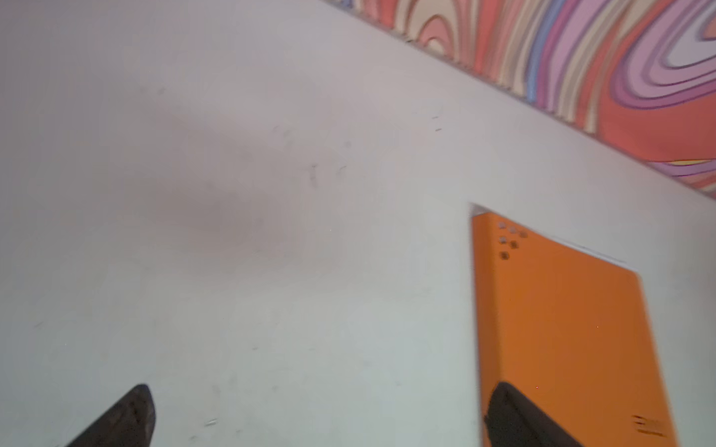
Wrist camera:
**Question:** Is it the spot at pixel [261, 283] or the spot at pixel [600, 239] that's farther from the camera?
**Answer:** spot at pixel [600, 239]

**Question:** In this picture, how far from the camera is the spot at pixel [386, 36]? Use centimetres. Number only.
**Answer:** 39.8

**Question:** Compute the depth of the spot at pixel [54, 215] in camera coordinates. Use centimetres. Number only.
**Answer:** 19.2

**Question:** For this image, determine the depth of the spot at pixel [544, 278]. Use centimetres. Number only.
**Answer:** 35.7

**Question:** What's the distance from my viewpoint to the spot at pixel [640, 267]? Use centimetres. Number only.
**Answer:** 46.2

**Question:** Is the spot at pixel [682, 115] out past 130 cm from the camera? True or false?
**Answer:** False.

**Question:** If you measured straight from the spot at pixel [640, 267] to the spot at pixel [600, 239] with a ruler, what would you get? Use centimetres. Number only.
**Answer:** 6.7

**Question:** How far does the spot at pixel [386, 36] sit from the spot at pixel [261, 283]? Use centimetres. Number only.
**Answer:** 31.2

